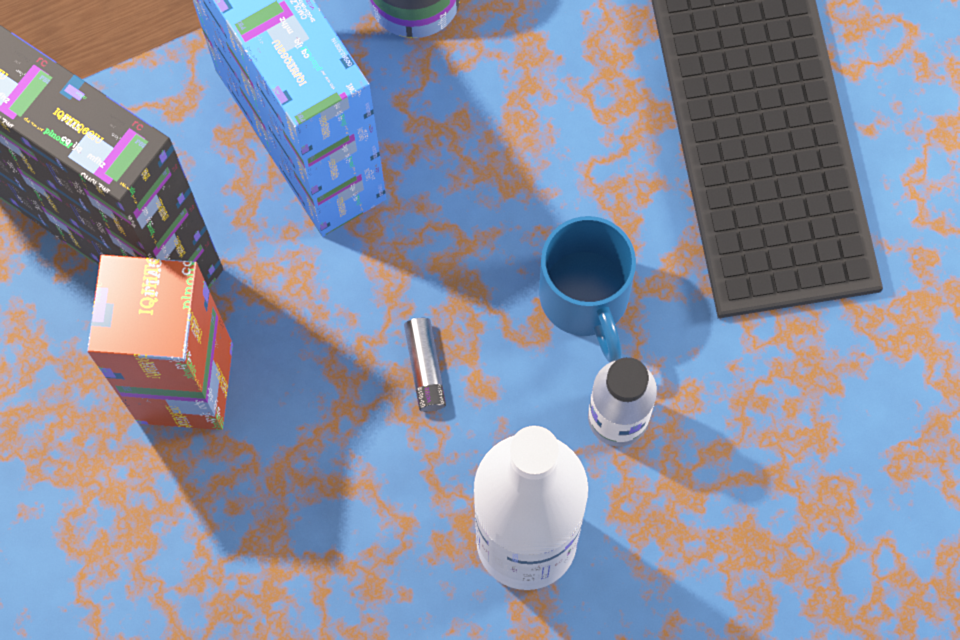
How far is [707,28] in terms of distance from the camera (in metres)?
1.63

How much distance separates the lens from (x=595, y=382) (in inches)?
58.11

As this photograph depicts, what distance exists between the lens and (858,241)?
1.58 meters

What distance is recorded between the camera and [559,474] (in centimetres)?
130.4

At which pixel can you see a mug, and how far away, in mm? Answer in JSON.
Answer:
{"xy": [588, 275], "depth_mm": 1583}

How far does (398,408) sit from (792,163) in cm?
36.6

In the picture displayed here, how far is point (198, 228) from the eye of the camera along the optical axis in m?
1.48

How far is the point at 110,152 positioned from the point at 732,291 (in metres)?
0.51

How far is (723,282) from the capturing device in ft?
5.15

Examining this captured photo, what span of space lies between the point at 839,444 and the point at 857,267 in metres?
0.14

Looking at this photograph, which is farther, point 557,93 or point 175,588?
point 557,93

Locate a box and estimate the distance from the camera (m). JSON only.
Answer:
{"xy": [300, 101], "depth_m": 1.382}

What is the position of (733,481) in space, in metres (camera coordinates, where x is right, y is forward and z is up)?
(0.193, 1.539, -0.123)

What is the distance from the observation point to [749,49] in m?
1.62

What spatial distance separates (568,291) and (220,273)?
274 millimetres

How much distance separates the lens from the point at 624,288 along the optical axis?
1.50m

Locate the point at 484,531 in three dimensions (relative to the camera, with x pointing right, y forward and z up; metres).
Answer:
(0.003, 1.380, -0.144)

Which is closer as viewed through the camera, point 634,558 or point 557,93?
point 634,558
